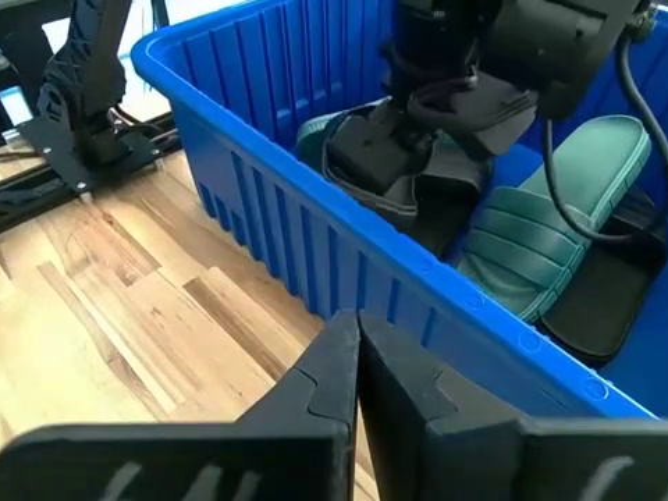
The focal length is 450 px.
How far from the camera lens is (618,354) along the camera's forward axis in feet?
1.419

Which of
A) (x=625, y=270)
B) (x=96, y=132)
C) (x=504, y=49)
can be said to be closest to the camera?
(x=504, y=49)

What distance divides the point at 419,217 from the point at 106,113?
0.402 m

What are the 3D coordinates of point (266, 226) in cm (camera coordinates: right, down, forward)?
(-6.4, -2.3, 42.7)

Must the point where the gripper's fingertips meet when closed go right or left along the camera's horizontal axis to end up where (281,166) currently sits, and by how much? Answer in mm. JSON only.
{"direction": "left", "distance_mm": 42}

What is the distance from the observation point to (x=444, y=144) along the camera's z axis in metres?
0.555

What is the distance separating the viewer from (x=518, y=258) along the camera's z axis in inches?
16.60

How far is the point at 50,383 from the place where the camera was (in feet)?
1.325

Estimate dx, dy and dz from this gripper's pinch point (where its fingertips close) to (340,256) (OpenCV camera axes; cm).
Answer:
(-0.2, -1.4, 23.0)

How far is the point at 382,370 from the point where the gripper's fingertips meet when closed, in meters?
0.031

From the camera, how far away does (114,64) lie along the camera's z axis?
49.5 centimetres

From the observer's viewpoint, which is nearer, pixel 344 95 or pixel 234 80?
pixel 234 80

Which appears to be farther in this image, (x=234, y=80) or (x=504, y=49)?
(x=234, y=80)

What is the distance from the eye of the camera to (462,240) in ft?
1.650

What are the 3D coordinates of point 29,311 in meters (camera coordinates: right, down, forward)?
(-0.319, 0.063, 0.457)

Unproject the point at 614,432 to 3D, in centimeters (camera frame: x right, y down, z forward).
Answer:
(2.2, 1.4, 3.6)

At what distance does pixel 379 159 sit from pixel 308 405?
1.168ft

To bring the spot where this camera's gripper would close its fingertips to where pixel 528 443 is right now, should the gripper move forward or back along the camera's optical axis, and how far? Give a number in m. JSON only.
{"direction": "back", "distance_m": 0.073}

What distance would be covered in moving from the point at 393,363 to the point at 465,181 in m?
0.451

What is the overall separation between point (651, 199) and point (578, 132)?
0.159 m

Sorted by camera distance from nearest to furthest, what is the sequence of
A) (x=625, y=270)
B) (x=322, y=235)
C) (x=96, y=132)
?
(x=322, y=235) → (x=625, y=270) → (x=96, y=132)

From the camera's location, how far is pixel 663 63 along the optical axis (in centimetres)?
52.5

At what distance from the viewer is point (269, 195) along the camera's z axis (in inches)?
15.40

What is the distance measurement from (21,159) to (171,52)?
0.332 m

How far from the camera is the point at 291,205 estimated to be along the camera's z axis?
1.196 feet

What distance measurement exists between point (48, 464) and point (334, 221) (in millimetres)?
252

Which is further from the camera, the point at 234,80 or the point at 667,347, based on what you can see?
the point at 234,80
